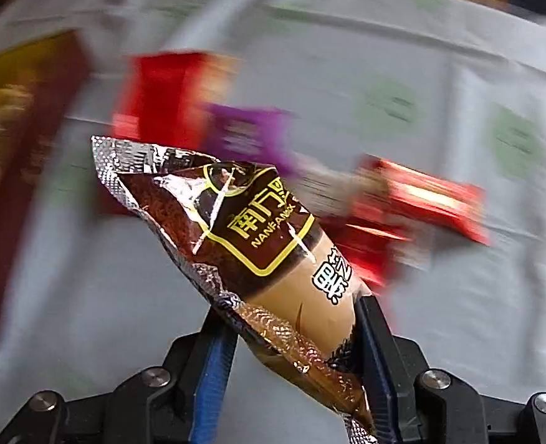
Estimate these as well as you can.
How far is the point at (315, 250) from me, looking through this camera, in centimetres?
approximately 10.8 centimetres
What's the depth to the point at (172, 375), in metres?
approximately 0.082 metres
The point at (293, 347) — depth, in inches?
approximately 3.9 inches
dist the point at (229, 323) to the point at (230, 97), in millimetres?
approximately 203 millimetres
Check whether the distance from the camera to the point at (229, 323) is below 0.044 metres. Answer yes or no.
no
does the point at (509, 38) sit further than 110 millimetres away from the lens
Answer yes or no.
yes
